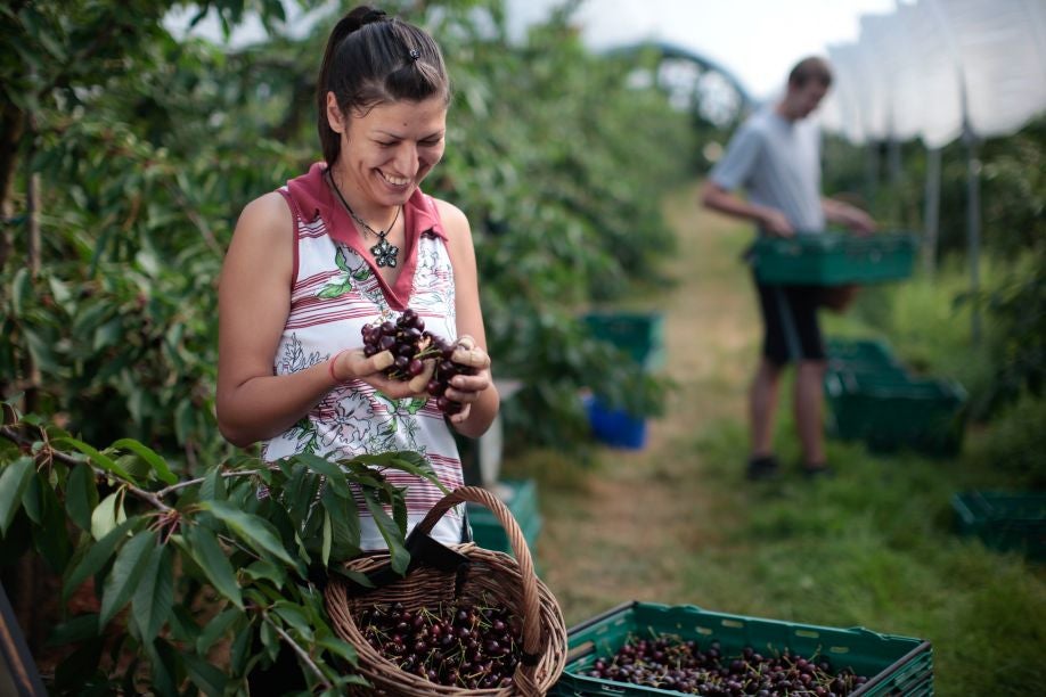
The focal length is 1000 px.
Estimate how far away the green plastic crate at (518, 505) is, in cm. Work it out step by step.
Edges: (466, 515), (541, 515)
True size ≈ 28.4 cm
Apparent size = 541 − 466 = 75 px
Depth = focal length × true size ÷ apparent size = 1000 × 28.4 ÷ 75 = 378.7 cm
